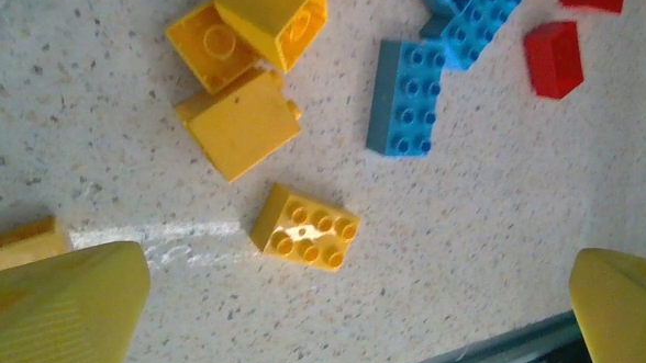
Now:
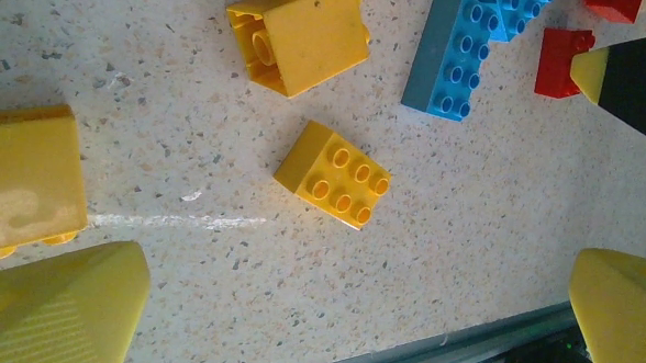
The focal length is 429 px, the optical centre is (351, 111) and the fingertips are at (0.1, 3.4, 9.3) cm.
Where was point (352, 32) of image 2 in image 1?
[277, 114]
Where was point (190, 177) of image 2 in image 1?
[171, 251]
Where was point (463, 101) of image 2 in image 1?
[422, 138]
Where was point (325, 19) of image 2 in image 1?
[248, 111]
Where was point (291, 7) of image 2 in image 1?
[214, 109]
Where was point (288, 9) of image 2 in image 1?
[211, 111]
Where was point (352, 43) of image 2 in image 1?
[279, 124]
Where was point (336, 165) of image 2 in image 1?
[297, 222]
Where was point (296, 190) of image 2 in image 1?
[263, 249]
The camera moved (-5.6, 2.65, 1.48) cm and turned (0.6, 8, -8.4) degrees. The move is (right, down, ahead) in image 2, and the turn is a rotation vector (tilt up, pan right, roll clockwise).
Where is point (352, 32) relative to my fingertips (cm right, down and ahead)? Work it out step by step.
In image 1: (277, 114)
Lens distortion: small
Without the rotation = (277, 114) rotated by (-0.6, -8, 8.4) degrees = (214, 103)
Disparity in x = 214 - 352 = -138 px
Pixels from centre = 214 - 351 = -137 px
Depth = (focal length × move right - pixels from centre × move ahead) / disparity = (429 × (-5.6) - (-137) × 1.48) / (-138) = (-2402.4 - (-202.76)) / (-138) = -2199.64 / (-138) = 15.9 cm
Right of the camera = (x - centre x) × depth / focal length = (352 - 351) × 15.9 / 429 = 0.0 cm
Down from the camera = (y - centre y) × depth / focal length = (32 - 111) × 15.9 / 429 = -2.9 cm
From the fingertips = (right, down, depth) - fingertips = (0.0, -2.9, 15.9) - (0.1, 3.4, 9.3) = (-0.1, -6.3, 6.6) cm
Between the fingers? no
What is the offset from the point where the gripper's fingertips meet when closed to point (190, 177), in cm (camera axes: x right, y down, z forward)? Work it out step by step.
In image 1: (171, 251)
Lens distortion: small
Without the rotation = (171, 251) rotated by (-0.6, -8, 8.4) degrees = (74, 232)
Disparity in x = 74 - 190 = -116 px
Pixels from centre = 74 - 351 = -277 px
Depth = (focal length × move right - pixels from centre × move ahead) / disparity = (429 × (-5.6) - (-277) × 1.48) / (-116) = (-2402.4 - (-409.96)) / (-116) = -1992.44 / (-116) = 17.2 cm
Right of the camera = (x - centre x) × depth / focal length = (190 - 351) × 17.2 / 429 = -6.5 cm
Down from the camera = (y - centre y) × depth / focal length = (177 - 111) × 17.2 / 429 = 2.6 cm
From the fingertips = (right, down, depth) - fingertips = (-6.5, 2.6, 17.2) - (0.1, 3.4, 9.3) = (-6.6, -0.8, 7.9) cm
Between the fingers? no
